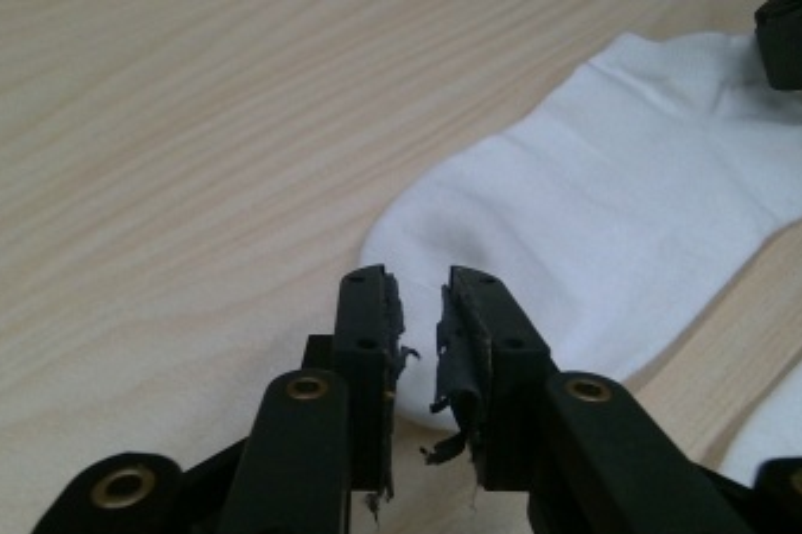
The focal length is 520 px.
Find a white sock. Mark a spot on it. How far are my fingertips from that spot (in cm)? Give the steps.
Where the fingertips would meet: at (416, 319), depth ≈ 11.4 cm
White sock: at (615, 202), depth ≈ 16.0 cm
Forward = object depth − fingertip depth = 16.0 − 11.4 = 4.6 cm
Right of the fingertips ≈ 6.6 cm
Down from the fingertips ≈ -3.3 cm
Distance = √(forward² + right² + down²) = √(4.6² + 6.6² + (-3.3)²) = 8.7 cm
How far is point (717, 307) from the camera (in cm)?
14.3
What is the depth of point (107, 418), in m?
0.12
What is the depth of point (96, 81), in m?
0.18
